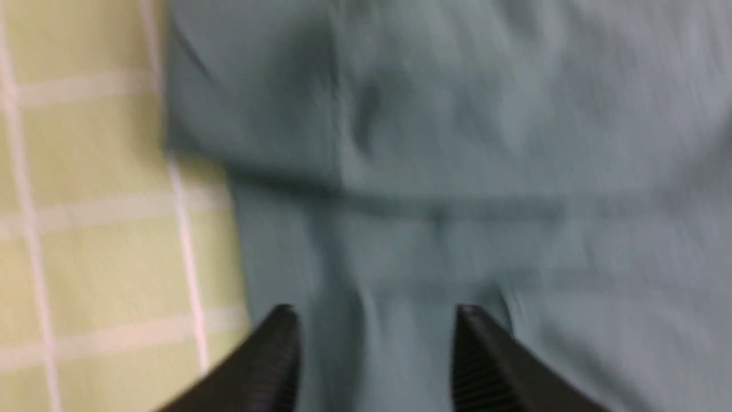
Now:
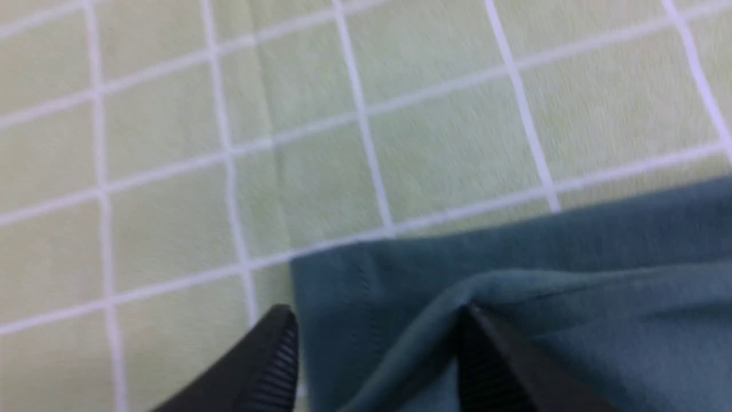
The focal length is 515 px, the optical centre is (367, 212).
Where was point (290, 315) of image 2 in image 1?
on the gripper
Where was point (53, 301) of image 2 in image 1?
out of view
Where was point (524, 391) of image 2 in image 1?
on the gripper
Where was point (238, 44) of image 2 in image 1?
out of view
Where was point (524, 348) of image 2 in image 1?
on the gripper
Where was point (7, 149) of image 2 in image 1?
out of view
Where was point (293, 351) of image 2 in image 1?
on the gripper
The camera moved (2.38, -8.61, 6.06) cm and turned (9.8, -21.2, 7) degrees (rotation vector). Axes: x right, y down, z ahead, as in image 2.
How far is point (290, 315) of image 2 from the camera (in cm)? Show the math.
Match in image 1: it moves with the camera, so can't triangulate
Depth ~ 10.8 cm
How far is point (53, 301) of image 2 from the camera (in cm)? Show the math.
Match in image 1: out of view, so can't triangulate
Depth ~ 17.6 cm
